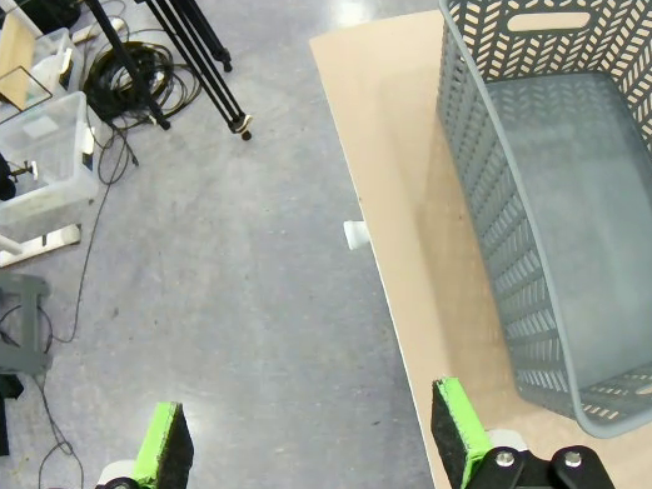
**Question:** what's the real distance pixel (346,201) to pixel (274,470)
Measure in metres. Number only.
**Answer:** 0.79

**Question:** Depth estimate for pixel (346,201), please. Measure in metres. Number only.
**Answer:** 1.31

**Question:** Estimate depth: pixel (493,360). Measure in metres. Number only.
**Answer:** 0.33

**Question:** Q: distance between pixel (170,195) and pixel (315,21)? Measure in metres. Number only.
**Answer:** 0.81

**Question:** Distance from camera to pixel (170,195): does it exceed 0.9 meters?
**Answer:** yes

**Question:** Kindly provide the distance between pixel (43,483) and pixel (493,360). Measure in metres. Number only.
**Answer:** 1.55

